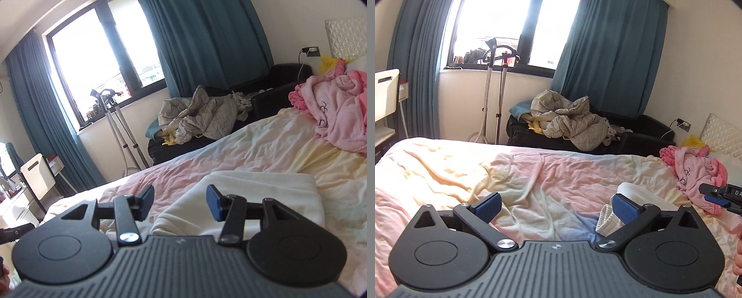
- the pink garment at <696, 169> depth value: 70 cm
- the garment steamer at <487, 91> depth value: 122 cm
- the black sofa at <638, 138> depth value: 126 cm
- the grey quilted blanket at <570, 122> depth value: 130 cm
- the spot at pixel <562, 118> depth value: 129 cm
